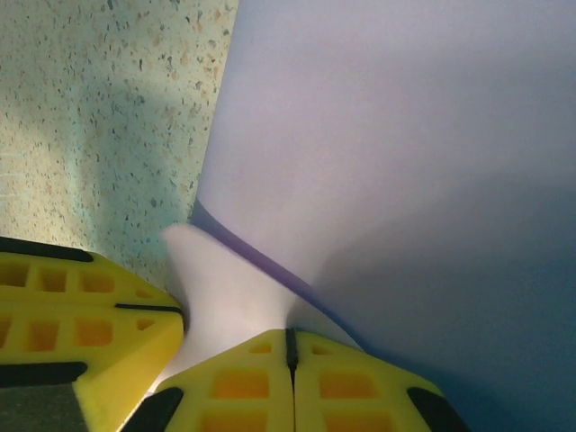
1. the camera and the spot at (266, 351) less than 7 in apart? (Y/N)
Y
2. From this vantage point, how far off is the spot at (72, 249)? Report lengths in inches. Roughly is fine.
5 in
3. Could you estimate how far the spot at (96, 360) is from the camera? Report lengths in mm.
91 mm
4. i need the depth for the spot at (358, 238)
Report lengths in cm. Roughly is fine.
8 cm
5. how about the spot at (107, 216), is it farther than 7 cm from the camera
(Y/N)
Y
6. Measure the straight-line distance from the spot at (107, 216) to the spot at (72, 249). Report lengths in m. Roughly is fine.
0.04 m
